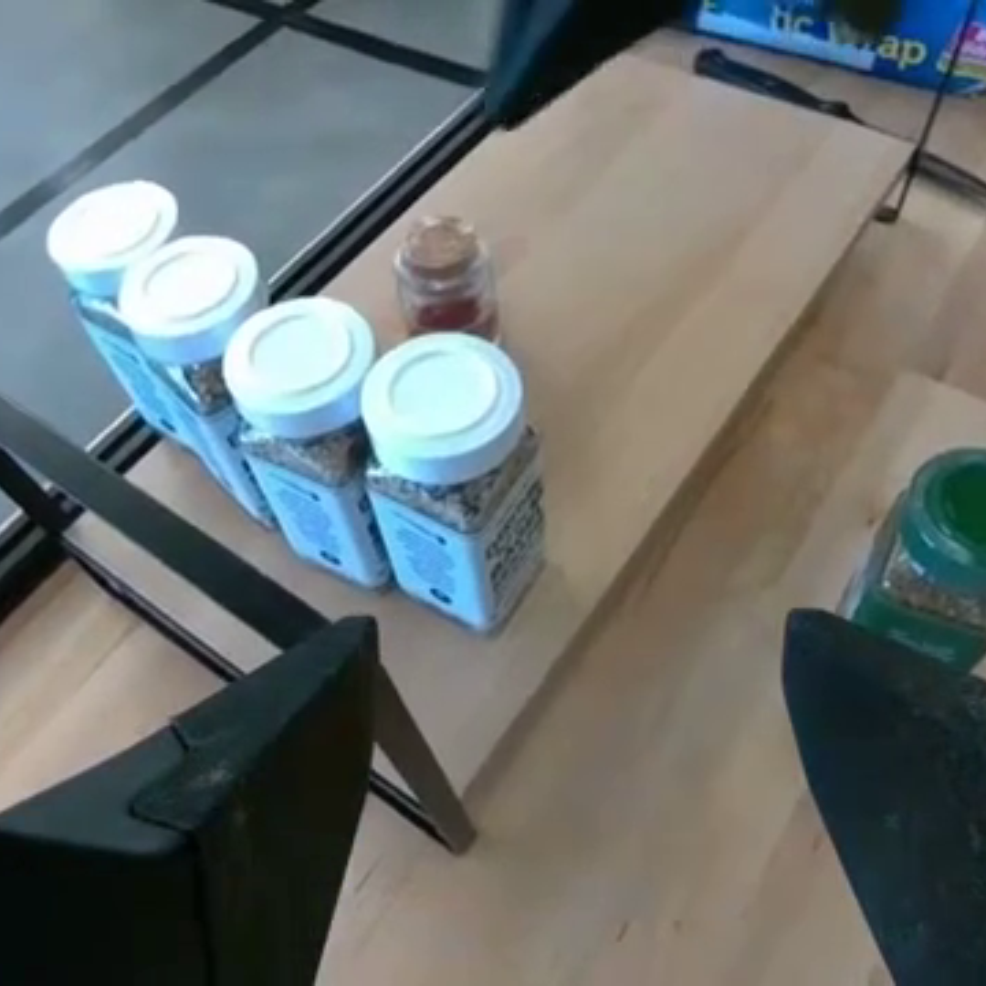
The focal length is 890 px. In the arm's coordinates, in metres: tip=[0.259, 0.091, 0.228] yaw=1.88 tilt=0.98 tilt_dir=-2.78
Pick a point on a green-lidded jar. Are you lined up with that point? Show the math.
Green-lidded jar: at (973, 529)
Spot straight below the gripper: (579, 966)
Offset right in the image ≈ 0.120 m
Offset up in the image ≈ 0.094 m
Image right, in the arm's axes = (cos(yaw), sin(yaw)) = (cos(1.88), sin(1.88)) = (-0.304, 0.953)
Image up, in the arm's axes = (-sin(yaw), cos(yaw)) = (-0.953, -0.304)
Move = offset right × image right + offset up × image up = 0.120 × (-0.304, 0.953) + 0.094 × (-0.953, -0.304) = (-0.126, 0.086) m
Goal = tip + move = (0.259, 0.091) + (-0.126, 0.086) = (0.133, 0.177) m
Length of the move = √((-0.126)² + 0.086²) = 0.153 m
Lined up (within 0.02 m)? 0.153 ≥ 0.02, so no
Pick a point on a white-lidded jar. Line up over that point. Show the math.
White-lidded jar: at (458, 483)
Spot straight below the gripper: (579, 966)
Offset right in the image ≈ -0.027 m
Offset up in the image ≈ 0.097 m
Image right, in the arm's axes = (cos(yaw), sin(yaw)) = (cos(1.88), sin(1.88)) = (-0.304, 0.953)
Image up, in the arm's axes = (-sin(yaw), cos(yaw)) = (-0.953, -0.304)
Move = offset right × image right + offset up × image up = -0.027 × (-0.304, 0.953) + 0.097 × (-0.953, -0.304) = (-0.084, -0.055) m
Goal = tip + move = (0.259, 0.091) + (-0.084, -0.055) = (0.175, 0.036) m
Length of the move = √((-0.084)² + (-0.055)²) = 0.100 m
Lined up to begin with (within 0.02 m)? 0.100 ≥ 0.02, so no
